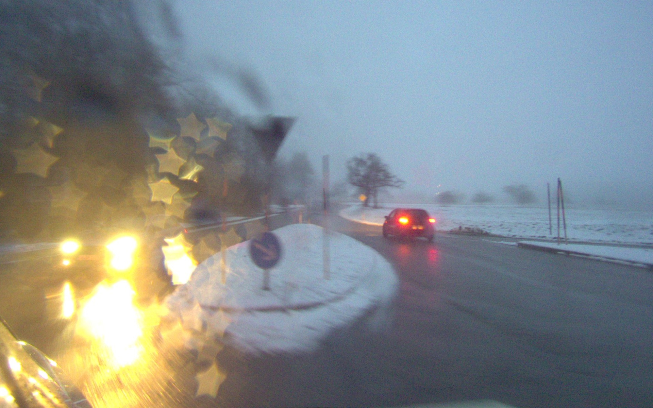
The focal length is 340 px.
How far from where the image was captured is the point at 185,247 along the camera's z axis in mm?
11141

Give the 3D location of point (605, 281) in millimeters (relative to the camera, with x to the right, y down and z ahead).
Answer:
(5931, 1596, 7073)

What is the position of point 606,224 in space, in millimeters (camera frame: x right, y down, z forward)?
(17038, 1259, 20304)

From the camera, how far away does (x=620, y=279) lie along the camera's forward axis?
23.8 feet

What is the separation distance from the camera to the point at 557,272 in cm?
791

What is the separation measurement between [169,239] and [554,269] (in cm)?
1037

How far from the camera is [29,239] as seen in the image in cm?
1679

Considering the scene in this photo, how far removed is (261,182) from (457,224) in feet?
146

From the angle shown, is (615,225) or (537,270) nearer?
(537,270)

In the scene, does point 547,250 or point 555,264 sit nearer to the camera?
point 555,264

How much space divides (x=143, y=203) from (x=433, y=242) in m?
26.5

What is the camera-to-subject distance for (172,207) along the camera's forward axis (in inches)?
1242

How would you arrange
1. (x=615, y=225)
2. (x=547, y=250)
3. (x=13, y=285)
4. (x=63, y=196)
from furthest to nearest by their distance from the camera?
(x=615, y=225) → (x=63, y=196) → (x=547, y=250) → (x=13, y=285)

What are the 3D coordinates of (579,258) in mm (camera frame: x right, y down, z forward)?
(7722, 1615, 10149)

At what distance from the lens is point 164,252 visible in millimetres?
9771

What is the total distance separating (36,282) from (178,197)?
80.3 feet

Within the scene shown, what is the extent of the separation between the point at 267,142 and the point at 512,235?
44.0m

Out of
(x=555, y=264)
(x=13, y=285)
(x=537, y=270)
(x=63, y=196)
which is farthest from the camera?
(x=63, y=196)

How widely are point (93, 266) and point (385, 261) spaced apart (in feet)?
24.2

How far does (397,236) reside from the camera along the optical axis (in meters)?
15.1

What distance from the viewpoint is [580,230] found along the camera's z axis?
1952 cm

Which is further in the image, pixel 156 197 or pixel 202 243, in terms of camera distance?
pixel 156 197

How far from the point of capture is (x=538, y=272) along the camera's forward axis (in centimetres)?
806
